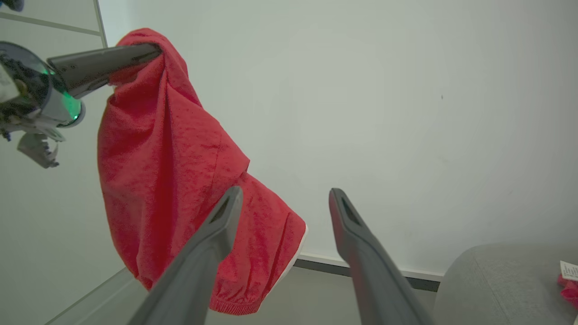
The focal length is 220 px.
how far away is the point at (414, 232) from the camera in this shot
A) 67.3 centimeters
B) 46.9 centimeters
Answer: A)
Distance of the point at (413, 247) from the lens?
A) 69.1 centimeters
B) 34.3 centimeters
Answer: A)
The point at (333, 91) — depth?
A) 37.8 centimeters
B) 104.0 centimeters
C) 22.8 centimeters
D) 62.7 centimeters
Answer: D)
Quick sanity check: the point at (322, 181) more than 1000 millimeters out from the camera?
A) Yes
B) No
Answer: B)
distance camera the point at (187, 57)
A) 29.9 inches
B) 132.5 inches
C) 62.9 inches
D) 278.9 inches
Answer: A)
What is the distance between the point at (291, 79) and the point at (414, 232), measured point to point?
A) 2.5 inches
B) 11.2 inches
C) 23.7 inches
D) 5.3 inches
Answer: C)
